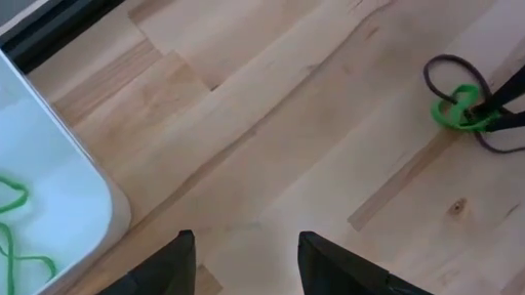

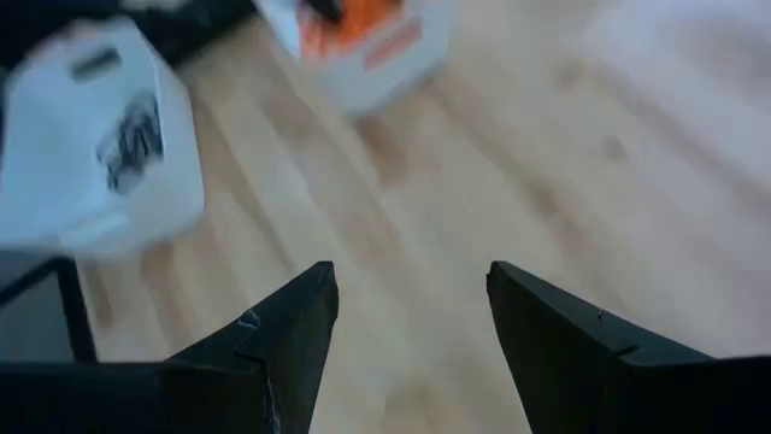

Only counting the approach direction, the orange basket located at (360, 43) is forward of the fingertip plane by nine inches.
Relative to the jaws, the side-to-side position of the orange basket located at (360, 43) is one inch to the left.
